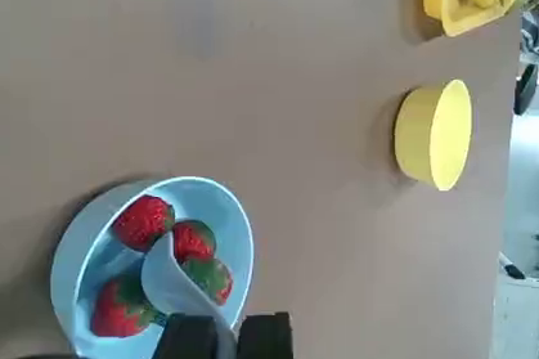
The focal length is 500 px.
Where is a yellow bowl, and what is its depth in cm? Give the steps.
Location: (432, 125)
Edges: (432, 85), (432, 184)
Apparent size = 184 - 85 = 99 px
Real size ≈ 10.1 cm
Depth = focal length * real size / apparent size = 500 * 10.1 / 99 = 51.0 cm
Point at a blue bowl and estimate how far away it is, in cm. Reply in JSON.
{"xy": [75, 276], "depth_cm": 23.4}
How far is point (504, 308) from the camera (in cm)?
261.5
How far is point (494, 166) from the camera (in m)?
0.83
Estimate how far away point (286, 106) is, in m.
0.39
